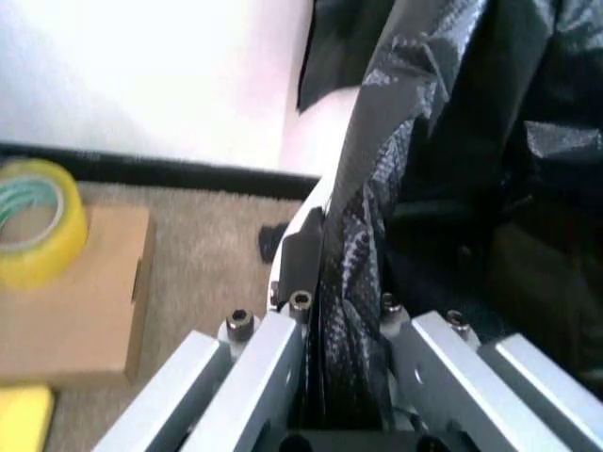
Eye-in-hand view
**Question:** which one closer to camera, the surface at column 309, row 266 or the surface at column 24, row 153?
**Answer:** the surface at column 309, row 266

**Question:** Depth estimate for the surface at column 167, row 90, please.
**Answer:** 17.3 inches

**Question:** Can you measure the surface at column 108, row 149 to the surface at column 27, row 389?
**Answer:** 10.9 inches

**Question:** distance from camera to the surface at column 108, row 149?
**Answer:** 19.4 inches

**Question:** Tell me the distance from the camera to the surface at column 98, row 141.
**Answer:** 18.9 inches

